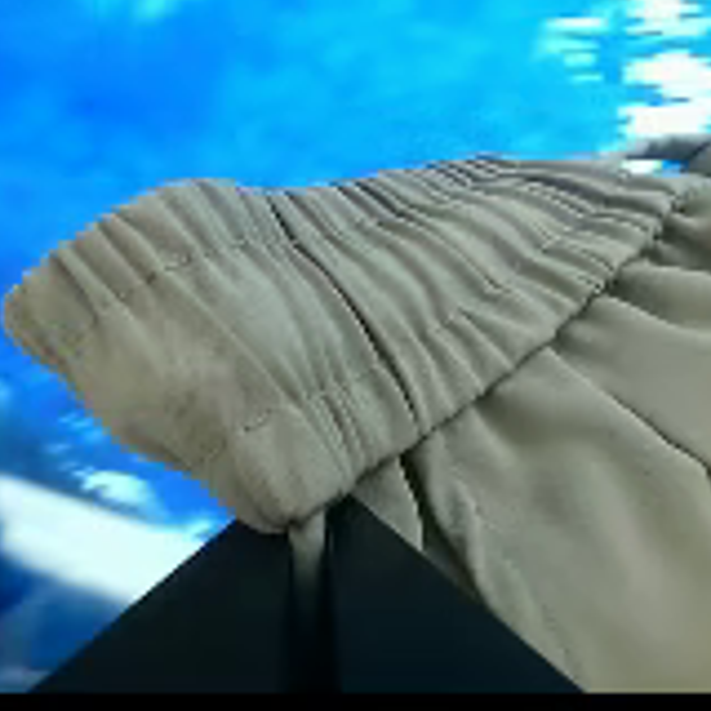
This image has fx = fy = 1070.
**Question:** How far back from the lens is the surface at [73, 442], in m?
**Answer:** Approximately 0.346m.

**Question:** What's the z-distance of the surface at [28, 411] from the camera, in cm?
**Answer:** Approximately 34.6cm.

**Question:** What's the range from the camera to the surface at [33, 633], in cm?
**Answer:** Approximately 36.3cm.

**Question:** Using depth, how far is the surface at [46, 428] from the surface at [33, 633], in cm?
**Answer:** Approximately 7.4cm.

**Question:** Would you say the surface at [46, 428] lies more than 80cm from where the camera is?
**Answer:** No.

